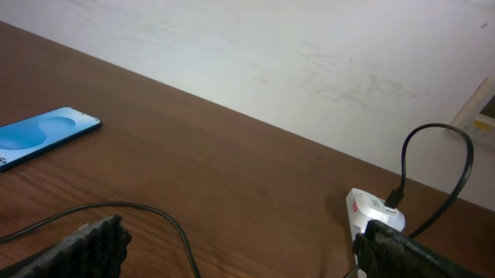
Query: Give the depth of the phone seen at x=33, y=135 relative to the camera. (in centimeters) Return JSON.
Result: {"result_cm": 34.0}
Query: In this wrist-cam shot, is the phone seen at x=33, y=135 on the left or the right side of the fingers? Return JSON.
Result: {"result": "left"}
